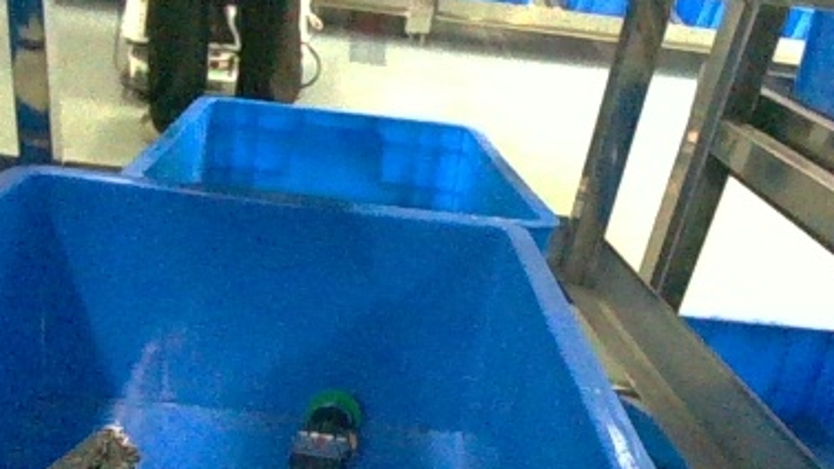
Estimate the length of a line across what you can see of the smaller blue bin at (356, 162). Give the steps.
Actual size ≈ 35.2 cm
Opposite edges: (169, 130), (531, 193)
Size in pixels = sqrt((531 - 169)^2 + (193 - 130)^2) = 367 px
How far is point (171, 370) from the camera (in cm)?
65.3
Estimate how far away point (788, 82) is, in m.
1.033
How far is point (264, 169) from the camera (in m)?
1.054
